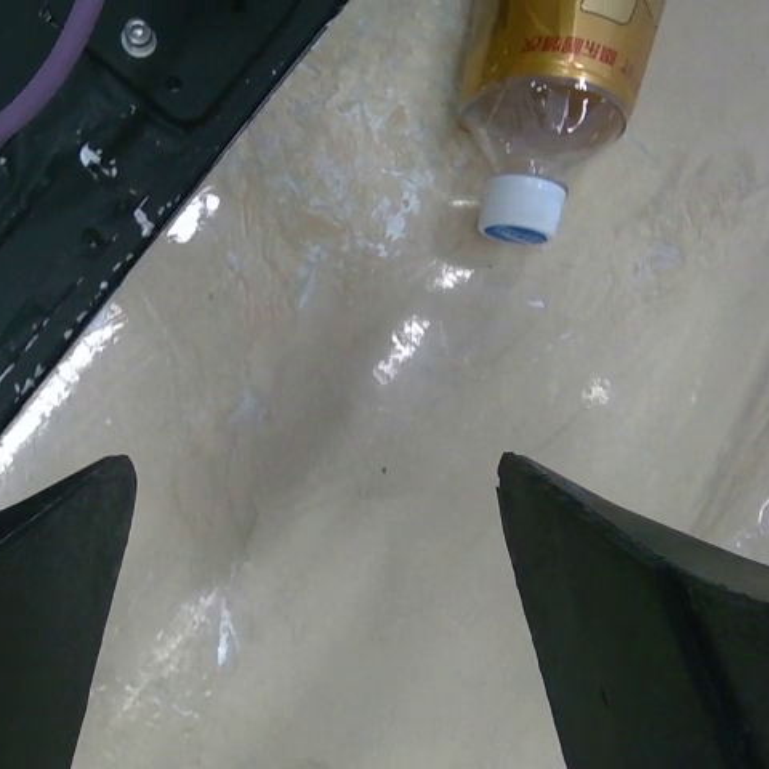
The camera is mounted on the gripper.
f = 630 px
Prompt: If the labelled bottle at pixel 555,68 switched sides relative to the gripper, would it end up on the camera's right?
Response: No.

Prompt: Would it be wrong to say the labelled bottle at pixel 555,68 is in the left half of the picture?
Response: Yes.

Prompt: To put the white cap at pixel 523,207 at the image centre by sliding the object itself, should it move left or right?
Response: Left.

